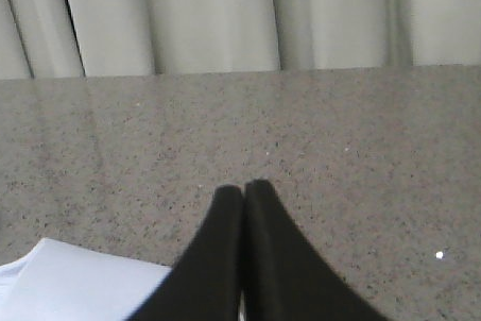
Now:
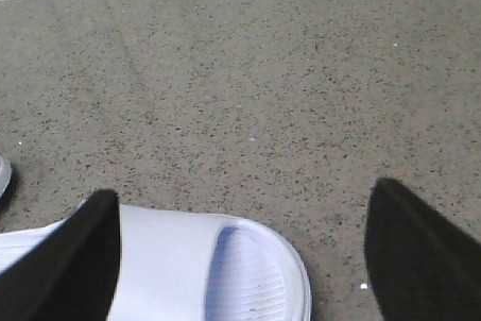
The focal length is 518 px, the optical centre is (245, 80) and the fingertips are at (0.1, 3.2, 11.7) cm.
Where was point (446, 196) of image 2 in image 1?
[379, 274]
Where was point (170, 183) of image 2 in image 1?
[124, 245]
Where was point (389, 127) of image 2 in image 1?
[334, 213]
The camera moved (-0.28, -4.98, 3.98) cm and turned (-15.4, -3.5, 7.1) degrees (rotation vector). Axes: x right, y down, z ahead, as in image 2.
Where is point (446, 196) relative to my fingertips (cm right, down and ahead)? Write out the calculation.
Same point in image 1: (379, 274)
Lens distortion: small
Without the rotation = (379, 274) rotated by (15.4, 3.5, -7.1) degrees = (419, 110)
Disparity in y = 110 - 196 = -86 px
Pixels from centre = 110 - 80 = 30 px
Depth = (focal length * move down - pixels from centre * move ahead) / disparity = (518 * (-4.98) - 30 * 3.98) / (-86) = (-2579.64 - 119.4) / (-86) = -2699.04 / (-86) = 31.4 cm
Right of the camera ≈ 12.1 cm
Down from the camera ≈ 6.9 cm
From the fingertips = (right, down, depth) - fingertips = (12.1, 6.9, 31.4) - (0.1, 3.2, 11.7) = (12.0, 3.7, 19.7) cm
Is that point where the fingertips would close? no
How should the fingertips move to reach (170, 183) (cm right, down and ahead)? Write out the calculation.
Same point in image 1: (124, 245)
Lens distortion: small
Without the rotation = (124, 245) rotated by (15.4, 3.5, -7.1) degrees = (174, 111)
Disparity in y = 111 - 183 = -72 px
Pixels from centre = 111 - 80 = 31 px
Depth = (focal length * move down - pixels from centre * move ahead) / disparity = (518 * (-4.98) - 31 * 3.98) / (-72) = (-2579.64 - 123.38) / (-72) = -2703.02 / (-72) = 37.5 cm
Right of the camera = (x - centre x) * depth / focal length = (170 - 245) * 37.5 / 518 = -5.4 cm
Down from the camera = (y - centre y) * depth / focal length = (183 - 80) * 37.5 / 518 = 7.5 cm
From the fingertips = (right, down, depth) - fingertips = (-5.4, 7.5, 37.5) - (0.1, 3.2, 11.7) = (-5.5, 4.3, 25.8) cm
Is that point where the fingertips would close? no
